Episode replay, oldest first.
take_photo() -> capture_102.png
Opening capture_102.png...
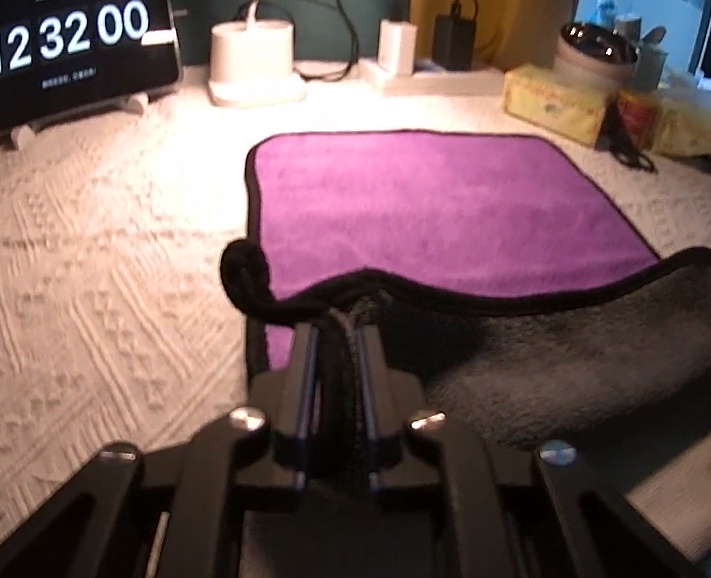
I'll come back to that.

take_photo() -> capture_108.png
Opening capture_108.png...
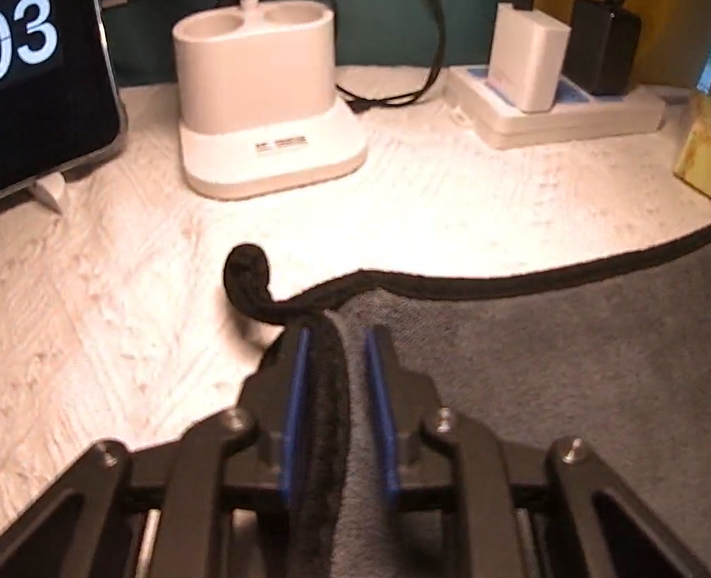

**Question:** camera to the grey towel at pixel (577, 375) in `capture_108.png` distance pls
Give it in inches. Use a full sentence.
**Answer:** The distance between the lens and the grey towel at pixel (577, 375) in `capture_108.png` is 5.5 inches.

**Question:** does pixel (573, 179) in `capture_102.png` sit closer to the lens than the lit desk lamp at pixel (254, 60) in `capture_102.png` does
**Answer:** Yep.

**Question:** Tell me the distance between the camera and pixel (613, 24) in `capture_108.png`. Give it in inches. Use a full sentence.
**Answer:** The distance between the lens and pixel (613, 24) in `capture_108.png` is 8.0 inches.

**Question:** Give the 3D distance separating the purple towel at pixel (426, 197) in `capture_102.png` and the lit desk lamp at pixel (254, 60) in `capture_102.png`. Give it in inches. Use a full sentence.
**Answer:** Going straight from the purple towel at pixel (426, 197) in `capture_102.png` to the lit desk lamp at pixel (254, 60) in `capture_102.png` covers 10.1 inches.

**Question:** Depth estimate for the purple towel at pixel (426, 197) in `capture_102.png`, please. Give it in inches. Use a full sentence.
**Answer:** Relative to the camera, the purple towel at pixel (426, 197) in `capture_102.png` sits at a depth of 11.3 inches.

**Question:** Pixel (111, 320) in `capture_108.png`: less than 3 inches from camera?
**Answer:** Nope.

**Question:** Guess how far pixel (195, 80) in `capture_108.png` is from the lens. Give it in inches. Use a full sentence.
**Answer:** From the lens, pixel (195, 80) in `capture_108.png` is about 7.6 inches away.

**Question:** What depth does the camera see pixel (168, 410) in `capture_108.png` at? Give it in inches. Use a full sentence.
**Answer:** By my estimate, pixel (168, 410) in `capture_108.png` is 5.2 inches from the camera.

